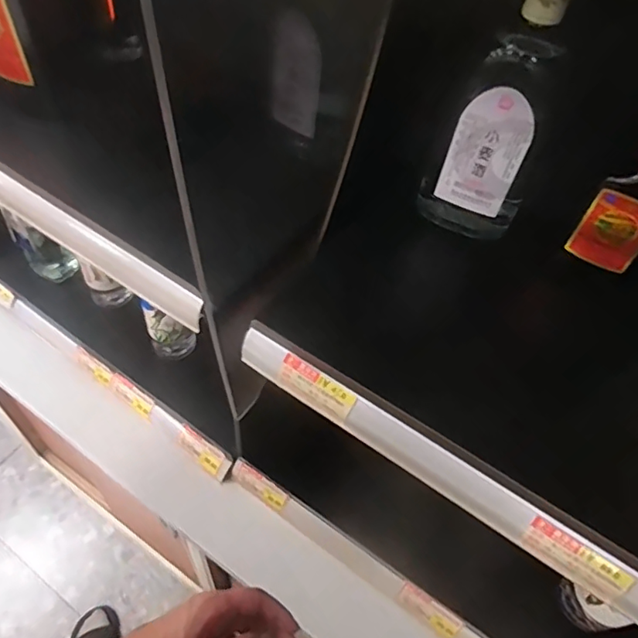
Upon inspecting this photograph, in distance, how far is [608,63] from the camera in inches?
16.93

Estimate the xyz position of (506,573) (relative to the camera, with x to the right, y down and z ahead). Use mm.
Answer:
(236, 321, 679)

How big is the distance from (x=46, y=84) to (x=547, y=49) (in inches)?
23.12

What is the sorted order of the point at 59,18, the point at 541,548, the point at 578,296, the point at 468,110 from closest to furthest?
the point at 541,548
the point at 468,110
the point at 59,18
the point at 578,296

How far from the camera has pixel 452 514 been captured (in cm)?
73.0

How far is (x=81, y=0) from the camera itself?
59.7 cm

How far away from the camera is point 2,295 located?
0.727 m

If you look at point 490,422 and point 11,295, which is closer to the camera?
point 11,295

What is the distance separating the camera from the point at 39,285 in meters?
0.864

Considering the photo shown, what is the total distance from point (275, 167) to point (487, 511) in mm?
422

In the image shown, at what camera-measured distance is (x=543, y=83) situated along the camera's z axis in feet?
1.467

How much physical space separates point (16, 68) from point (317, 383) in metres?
0.411

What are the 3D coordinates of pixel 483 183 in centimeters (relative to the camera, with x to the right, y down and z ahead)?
(14.6, -12.0, 47.0)

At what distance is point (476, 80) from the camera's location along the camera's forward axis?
1.404 ft

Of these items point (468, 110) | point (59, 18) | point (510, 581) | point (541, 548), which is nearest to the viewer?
point (541, 548)

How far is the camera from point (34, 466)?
4.434ft

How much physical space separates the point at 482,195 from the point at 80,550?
1253 mm

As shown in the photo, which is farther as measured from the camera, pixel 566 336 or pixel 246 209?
pixel 566 336

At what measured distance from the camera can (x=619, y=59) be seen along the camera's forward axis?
0.427 m

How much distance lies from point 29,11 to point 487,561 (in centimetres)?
86.2

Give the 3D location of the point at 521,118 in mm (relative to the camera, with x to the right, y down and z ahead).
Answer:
(159, -158, 419)

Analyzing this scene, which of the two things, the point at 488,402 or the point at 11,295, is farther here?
the point at 488,402

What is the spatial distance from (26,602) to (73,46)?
1175 millimetres
